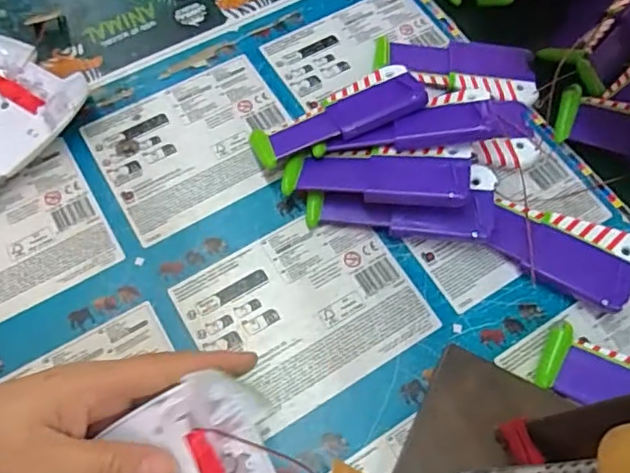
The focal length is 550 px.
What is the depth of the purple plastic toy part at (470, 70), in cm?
42.2
